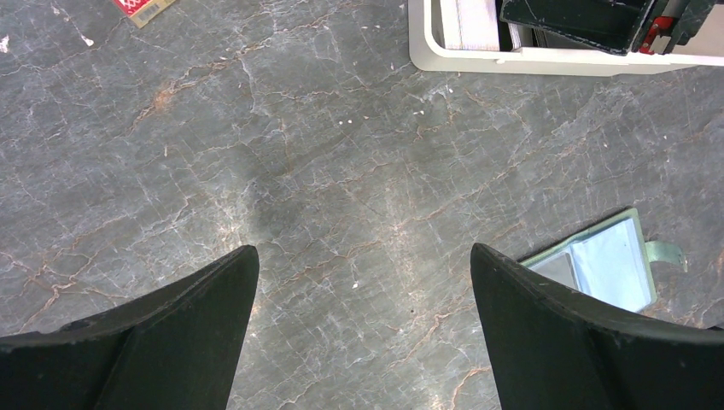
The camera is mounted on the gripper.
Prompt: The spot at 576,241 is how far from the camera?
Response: Roughly 346 mm.

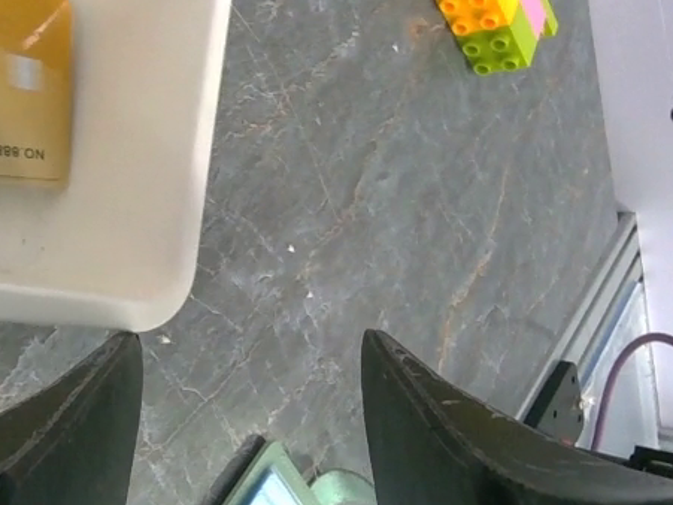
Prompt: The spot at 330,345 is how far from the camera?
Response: Roughly 297 mm.

